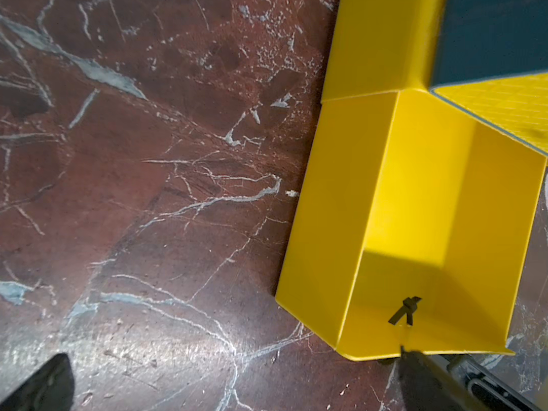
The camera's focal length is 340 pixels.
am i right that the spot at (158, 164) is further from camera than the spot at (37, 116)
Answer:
yes
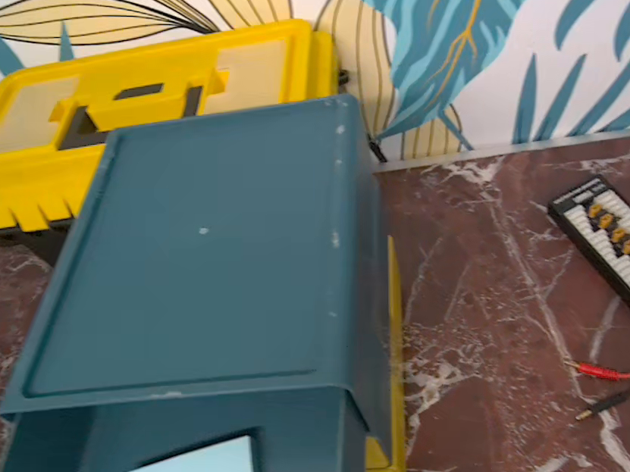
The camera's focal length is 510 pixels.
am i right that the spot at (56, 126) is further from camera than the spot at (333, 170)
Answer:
yes
